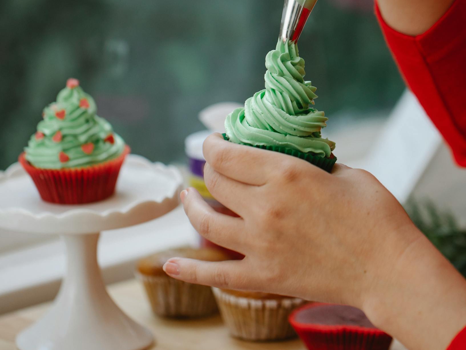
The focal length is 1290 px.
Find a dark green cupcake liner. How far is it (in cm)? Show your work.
Pixel: (298, 154)
Opposite edges: (223, 136), (334, 164)
Size in pixels = sqrt((334 - 223)**2 + (164 - 136)**2) = 114 px
True size ~ 7.1 cm
Depth = focal length * true size / size in pixels = 1290 * 7.1 / 114 = 80.3 cm
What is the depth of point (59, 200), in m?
0.997
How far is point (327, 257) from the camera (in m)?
0.734
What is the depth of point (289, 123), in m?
0.786
